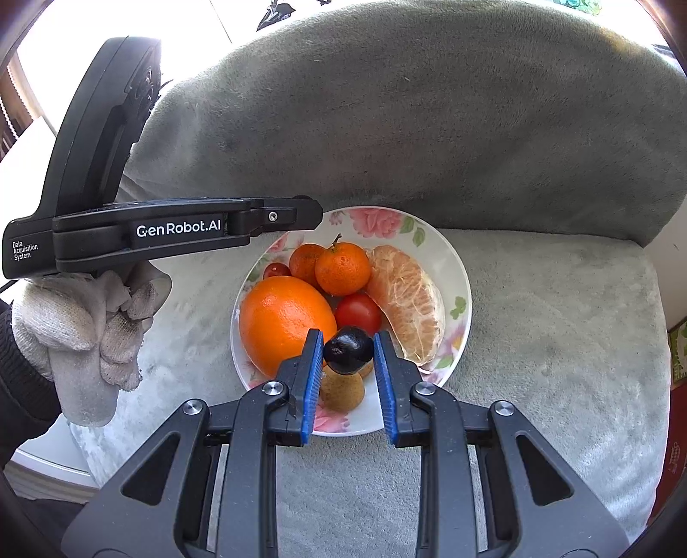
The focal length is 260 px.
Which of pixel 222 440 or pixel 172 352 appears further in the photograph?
pixel 172 352

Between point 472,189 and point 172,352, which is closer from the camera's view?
point 472,189

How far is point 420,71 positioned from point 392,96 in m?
0.03

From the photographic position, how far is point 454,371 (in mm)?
157

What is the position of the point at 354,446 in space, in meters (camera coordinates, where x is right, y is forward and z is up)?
(0.006, 0.148, -0.117)

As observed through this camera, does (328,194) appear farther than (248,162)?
Yes

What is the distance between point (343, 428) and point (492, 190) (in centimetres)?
19.3

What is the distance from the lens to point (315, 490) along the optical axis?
134mm

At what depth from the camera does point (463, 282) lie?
158 millimetres

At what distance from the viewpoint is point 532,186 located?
0.15 m

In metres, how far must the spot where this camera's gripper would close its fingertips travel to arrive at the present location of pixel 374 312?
0.05

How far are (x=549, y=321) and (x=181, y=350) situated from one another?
340mm

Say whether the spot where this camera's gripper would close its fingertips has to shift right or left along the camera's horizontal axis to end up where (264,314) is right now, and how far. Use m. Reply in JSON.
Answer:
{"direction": "left", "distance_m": 0.049}

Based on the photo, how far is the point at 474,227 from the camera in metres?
0.21

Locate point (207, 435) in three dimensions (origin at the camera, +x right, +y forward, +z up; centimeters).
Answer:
(-4.1, 6.0, -4.9)

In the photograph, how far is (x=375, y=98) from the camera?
0.14 metres

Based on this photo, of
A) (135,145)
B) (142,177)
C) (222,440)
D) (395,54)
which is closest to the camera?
(222,440)

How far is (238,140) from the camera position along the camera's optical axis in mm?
177

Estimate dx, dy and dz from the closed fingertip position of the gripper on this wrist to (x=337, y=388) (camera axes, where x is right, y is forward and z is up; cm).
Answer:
(-0.5, 0.7, -2.9)

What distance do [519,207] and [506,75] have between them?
11.1 centimetres

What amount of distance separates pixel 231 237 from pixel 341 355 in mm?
67

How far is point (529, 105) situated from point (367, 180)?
136 mm

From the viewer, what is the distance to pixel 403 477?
0.413 feet

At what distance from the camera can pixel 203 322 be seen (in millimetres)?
249

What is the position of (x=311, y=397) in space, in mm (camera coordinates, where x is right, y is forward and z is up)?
(-11, 79, -42)

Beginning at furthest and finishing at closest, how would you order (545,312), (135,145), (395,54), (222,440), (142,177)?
(142,177), (135,145), (545,312), (395,54), (222,440)

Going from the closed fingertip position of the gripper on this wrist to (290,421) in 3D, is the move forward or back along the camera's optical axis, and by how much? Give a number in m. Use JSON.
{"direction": "back", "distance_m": 0.061}
